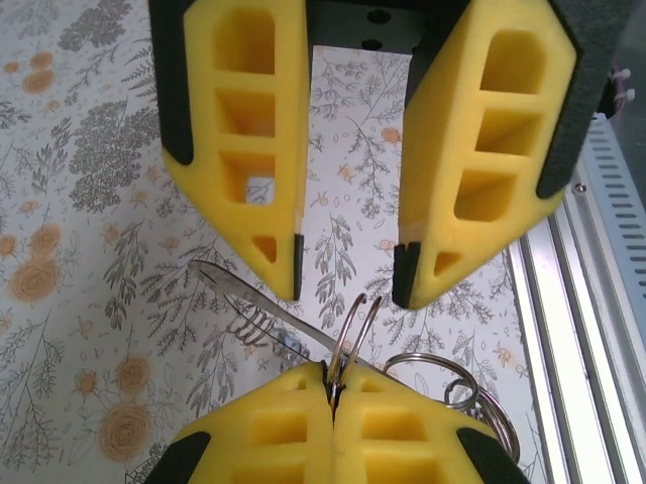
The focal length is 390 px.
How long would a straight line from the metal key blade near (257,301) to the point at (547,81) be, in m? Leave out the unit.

0.297

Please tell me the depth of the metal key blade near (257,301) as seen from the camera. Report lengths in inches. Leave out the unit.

13.3

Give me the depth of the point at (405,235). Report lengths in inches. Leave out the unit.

3.7

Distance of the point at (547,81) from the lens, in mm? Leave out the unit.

68

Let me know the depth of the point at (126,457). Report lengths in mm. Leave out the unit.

291

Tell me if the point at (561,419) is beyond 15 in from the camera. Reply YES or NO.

NO.

